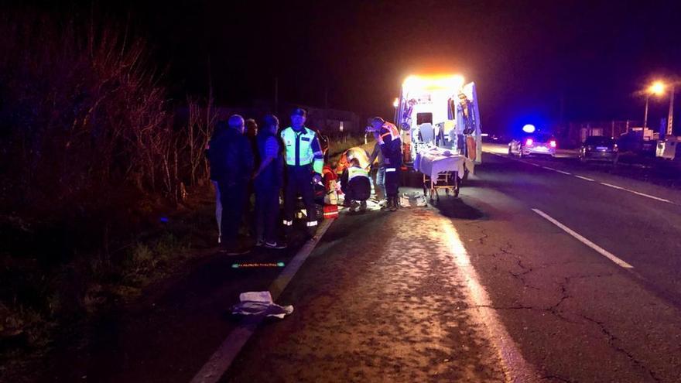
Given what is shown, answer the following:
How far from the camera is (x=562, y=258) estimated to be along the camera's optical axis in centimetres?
757

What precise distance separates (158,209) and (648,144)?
36.9m

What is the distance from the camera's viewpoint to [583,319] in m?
5.12

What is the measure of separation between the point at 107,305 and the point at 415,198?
29.1 ft

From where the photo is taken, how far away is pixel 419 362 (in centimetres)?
419

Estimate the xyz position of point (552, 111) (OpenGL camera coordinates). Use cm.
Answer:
(2821, 1063, -7462)

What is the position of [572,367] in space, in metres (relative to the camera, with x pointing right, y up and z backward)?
(1.70, -1.29, -4.10)

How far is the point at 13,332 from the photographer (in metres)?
4.67

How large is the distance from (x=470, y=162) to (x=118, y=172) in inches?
327

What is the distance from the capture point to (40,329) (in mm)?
4801

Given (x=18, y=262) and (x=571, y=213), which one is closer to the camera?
(x=18, y=262)

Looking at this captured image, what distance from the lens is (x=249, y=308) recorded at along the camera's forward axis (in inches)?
209

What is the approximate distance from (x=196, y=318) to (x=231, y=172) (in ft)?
9.45

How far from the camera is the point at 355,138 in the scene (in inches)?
1817

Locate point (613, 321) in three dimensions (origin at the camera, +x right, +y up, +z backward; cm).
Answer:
(247, -118, -507)

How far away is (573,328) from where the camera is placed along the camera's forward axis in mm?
4898

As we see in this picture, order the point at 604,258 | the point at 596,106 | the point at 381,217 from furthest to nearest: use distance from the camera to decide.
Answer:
the point at 596,106 → the point at 381,217 → the point at 604,258

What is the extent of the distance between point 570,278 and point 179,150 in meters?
10.3

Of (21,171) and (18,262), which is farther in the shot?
(21,171)

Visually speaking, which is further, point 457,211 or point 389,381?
point 457,211

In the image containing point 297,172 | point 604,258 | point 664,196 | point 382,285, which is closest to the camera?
point 382,285

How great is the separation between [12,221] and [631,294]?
28.4 feet

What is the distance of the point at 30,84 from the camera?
898cm
